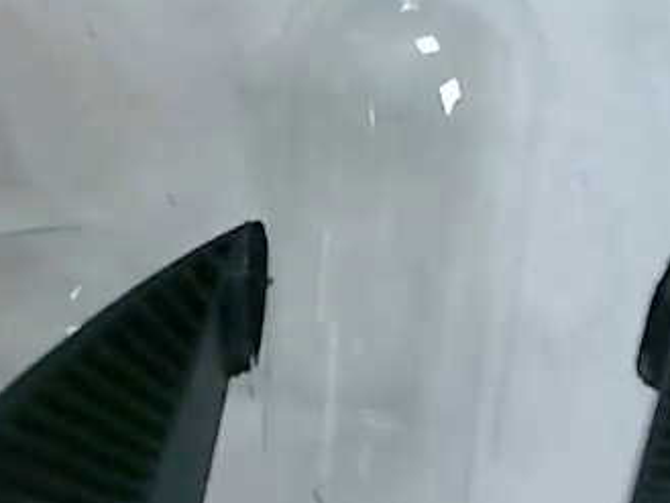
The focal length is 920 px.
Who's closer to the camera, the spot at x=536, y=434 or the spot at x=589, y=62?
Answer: the spot at x=589, y=62
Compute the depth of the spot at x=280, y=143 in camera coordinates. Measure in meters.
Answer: 0.172 meters
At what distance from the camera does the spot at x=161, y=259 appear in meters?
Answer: 0.183 meters
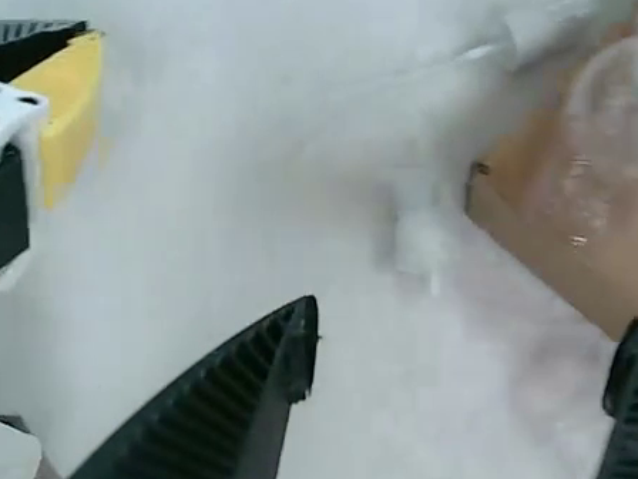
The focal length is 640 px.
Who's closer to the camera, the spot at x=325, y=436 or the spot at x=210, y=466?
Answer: the spot at x=210, y=466
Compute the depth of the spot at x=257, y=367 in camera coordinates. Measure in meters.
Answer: 0.117 meters
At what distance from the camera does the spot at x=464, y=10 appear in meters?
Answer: 0.292 meters
